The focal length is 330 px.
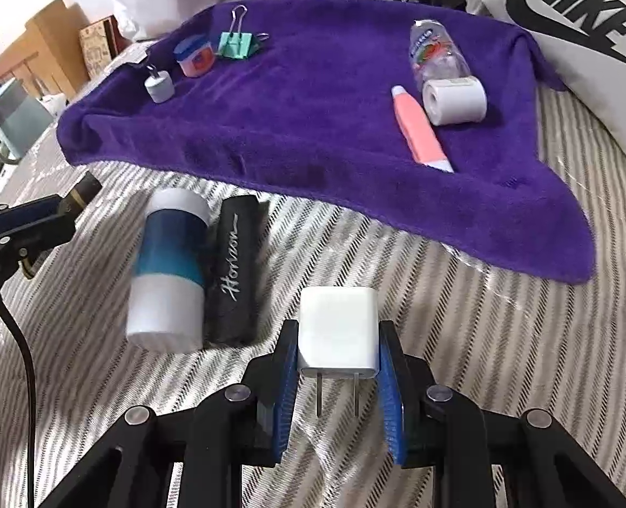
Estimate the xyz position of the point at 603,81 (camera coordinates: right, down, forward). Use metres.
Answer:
(0.197, -0.119, 0.138)

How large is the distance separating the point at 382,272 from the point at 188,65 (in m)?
0.249

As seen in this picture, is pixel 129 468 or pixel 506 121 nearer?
pixel 129 468

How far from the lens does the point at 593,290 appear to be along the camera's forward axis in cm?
12.3

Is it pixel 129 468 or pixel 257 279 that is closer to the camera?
pixel 129 468

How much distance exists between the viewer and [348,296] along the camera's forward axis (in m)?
0.109

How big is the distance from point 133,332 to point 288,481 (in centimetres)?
8.8

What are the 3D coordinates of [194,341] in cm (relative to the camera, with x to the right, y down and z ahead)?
(-5.2, 3.8, 13.4)

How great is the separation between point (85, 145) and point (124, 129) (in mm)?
76

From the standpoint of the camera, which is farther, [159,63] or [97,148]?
[159,63]

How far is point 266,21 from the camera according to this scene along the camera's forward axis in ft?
0.912

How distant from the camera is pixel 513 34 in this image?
0.182 m

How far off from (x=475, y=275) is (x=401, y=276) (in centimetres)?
3.6

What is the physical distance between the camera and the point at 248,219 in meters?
0.166

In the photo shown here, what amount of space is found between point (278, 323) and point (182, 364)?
0.052 meters

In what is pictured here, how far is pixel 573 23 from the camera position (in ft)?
0.441

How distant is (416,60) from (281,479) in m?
0.258

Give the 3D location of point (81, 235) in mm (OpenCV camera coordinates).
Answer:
(-169, -12, 200)

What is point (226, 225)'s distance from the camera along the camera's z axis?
0.542 feet

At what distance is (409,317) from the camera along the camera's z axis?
0.138 m

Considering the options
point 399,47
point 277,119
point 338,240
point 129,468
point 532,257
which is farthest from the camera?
point 399,47

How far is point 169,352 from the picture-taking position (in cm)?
14.7

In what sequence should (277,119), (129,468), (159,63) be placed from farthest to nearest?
(159,63) → (277,119) → (129,468)
